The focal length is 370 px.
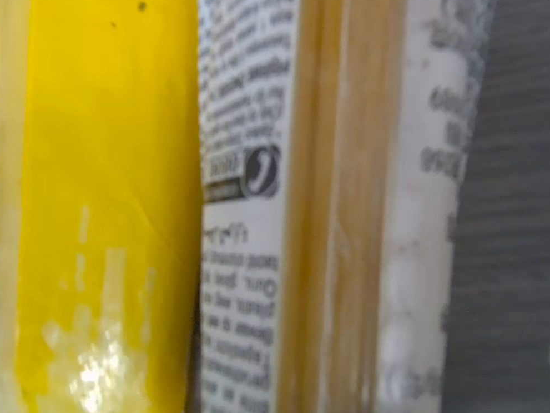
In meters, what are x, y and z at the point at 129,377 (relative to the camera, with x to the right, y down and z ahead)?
(-0.042, 0.047, 0.110)

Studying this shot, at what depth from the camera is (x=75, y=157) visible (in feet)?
0.359

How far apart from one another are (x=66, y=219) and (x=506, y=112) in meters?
0.125

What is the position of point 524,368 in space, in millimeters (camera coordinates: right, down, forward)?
(72, 44, 96)

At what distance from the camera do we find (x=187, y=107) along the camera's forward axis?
0.352ft

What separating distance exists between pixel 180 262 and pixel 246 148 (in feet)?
0.191

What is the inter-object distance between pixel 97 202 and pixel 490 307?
4.49 inches

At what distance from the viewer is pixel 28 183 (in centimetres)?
11.4

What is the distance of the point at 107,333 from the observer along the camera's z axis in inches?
4.32

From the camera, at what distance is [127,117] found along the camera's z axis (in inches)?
4.21

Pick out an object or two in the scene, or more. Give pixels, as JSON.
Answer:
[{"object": "dark-ended bag", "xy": [327, 258]}]

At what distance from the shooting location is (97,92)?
4.24 inches

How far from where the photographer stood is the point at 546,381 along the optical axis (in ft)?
0.309

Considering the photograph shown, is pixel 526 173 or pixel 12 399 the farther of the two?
pixel 12 399

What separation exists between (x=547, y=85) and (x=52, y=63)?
13.2cm

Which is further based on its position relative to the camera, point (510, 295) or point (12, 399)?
point (12, 399)

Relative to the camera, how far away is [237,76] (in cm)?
6.6
